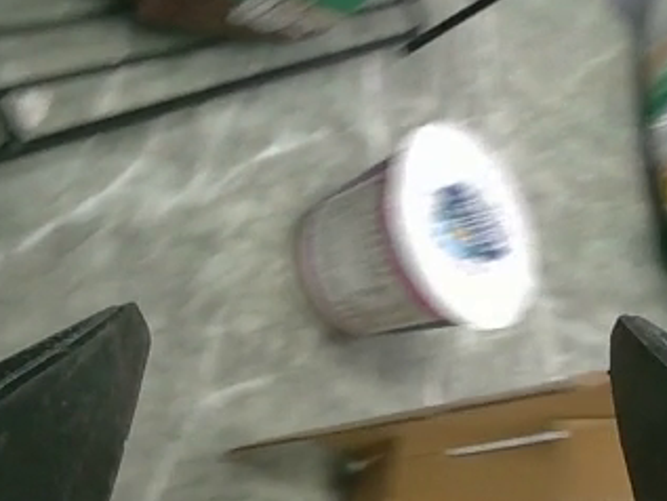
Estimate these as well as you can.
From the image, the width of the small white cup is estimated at 0.088 m.
